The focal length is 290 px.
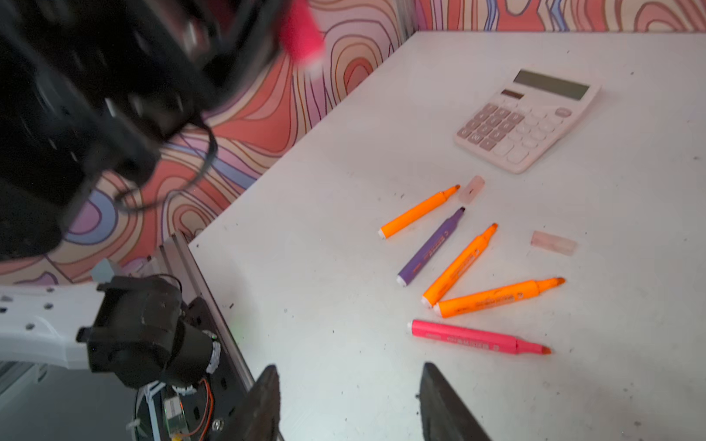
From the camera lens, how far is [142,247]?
0.57 meters

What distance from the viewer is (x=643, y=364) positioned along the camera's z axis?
23.9 cm

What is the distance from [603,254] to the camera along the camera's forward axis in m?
0.29

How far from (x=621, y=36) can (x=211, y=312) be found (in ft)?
2.42

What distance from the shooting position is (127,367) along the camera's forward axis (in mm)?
276

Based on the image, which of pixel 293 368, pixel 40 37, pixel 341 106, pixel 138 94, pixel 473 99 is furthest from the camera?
pixel 341 106

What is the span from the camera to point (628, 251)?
0.940ft

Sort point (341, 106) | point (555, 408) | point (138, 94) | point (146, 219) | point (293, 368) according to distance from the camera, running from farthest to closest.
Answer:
point (341, 106) → point (146, 219) → point (293, 368) → point (555, 408) → point (138, 94)

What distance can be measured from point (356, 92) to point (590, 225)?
505mm

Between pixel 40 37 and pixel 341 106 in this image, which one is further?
pixel 341 106

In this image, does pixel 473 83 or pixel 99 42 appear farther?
pixel 473 83

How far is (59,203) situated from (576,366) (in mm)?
379

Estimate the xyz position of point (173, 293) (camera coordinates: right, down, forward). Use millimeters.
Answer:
(-198, 75, 318)

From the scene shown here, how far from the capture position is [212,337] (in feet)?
1.26

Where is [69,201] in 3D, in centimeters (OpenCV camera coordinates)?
(-15.8, -1.0, 15.7)

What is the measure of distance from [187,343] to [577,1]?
766mm

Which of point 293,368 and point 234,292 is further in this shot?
point 234,292

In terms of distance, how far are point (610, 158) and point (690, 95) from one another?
0.12 metres

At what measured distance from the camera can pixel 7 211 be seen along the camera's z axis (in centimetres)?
14.6

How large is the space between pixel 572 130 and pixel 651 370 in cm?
27.3

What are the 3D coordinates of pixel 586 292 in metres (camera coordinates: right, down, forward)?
(0.215, 0.062, 0.279)

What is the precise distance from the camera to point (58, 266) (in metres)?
0.50

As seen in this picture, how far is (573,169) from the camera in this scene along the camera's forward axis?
0.36 metres
